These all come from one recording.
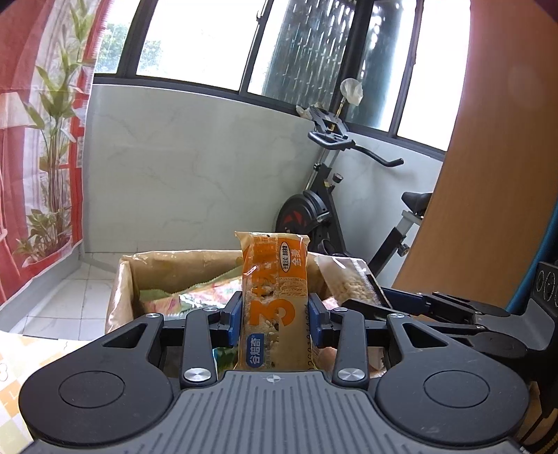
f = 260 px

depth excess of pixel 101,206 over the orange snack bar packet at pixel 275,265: 1.132 m
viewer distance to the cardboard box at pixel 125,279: 0.213 m
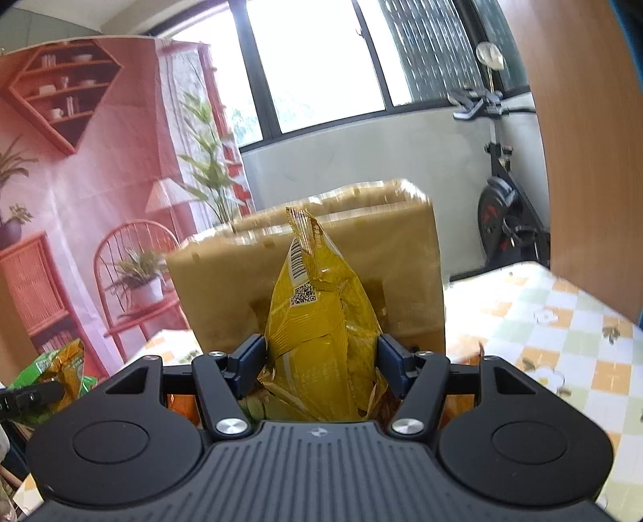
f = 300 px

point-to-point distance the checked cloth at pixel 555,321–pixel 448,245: 1.478 m
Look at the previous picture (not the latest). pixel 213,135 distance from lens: 1.424 m
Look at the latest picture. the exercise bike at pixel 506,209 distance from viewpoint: 1.159 m
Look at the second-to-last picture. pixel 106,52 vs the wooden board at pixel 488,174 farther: Pixel 106,52
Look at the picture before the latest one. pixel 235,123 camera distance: 1.455 m
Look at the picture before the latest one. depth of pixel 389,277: 1.140 m
